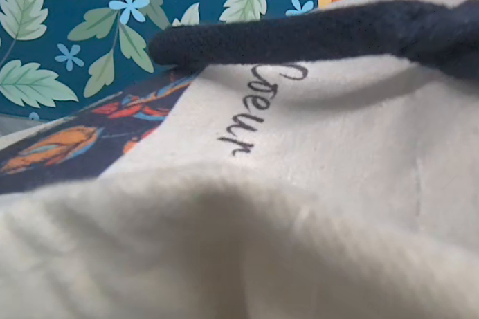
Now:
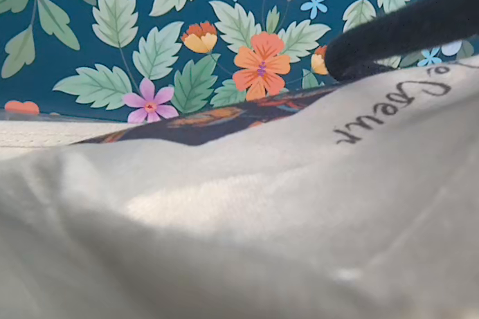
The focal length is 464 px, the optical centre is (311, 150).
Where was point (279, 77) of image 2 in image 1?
hidden
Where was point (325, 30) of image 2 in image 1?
hidden
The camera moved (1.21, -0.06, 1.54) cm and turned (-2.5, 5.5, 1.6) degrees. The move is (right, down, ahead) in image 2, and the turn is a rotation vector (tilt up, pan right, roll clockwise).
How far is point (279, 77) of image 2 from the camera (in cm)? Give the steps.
Same point in image 1: hidden, so can't triangulate
Depth ≈ 57.8 cm
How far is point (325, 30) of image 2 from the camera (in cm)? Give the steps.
Same point in image 1: hidden, so can't triangulate
Depth ≈ 56.8 cm
